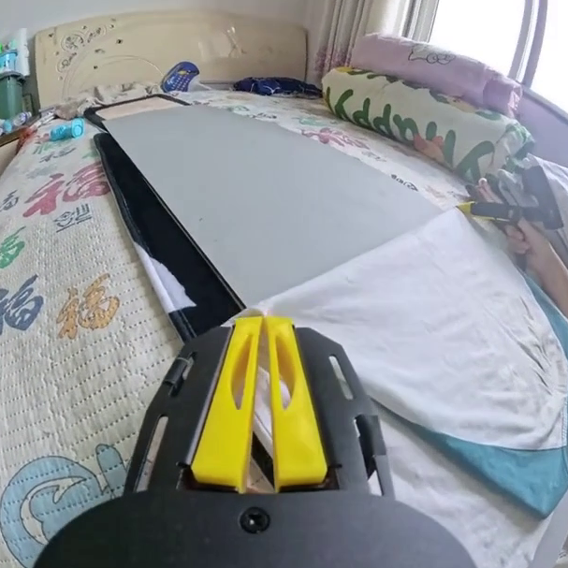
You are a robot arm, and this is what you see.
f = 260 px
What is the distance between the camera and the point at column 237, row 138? Roughly 0.981 m from the viewpoint.
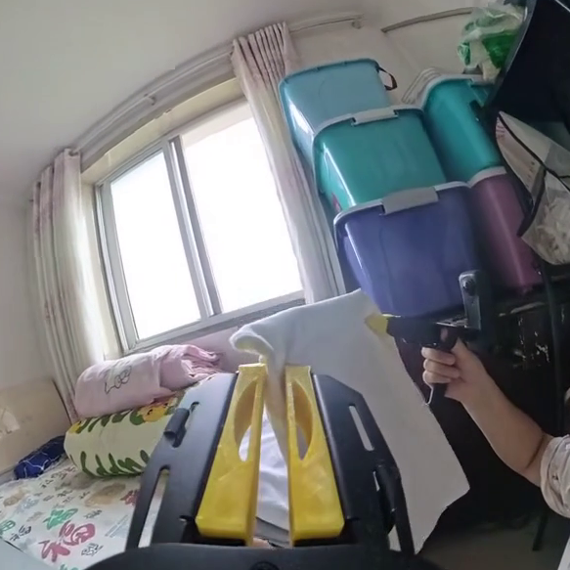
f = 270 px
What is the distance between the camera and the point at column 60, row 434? Roughly 2.541 m from the viewpoint.
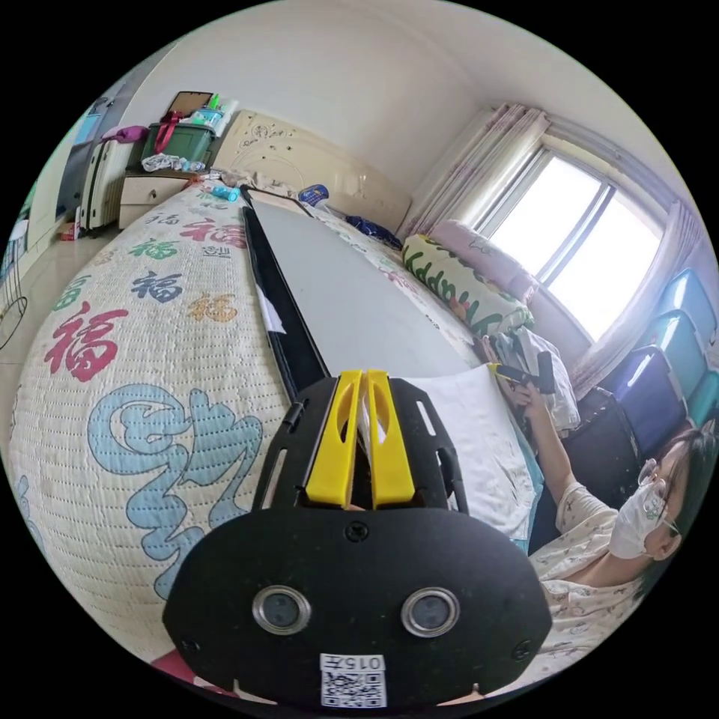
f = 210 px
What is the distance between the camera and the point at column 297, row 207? Roughly 1.777 m from the viewpoint.
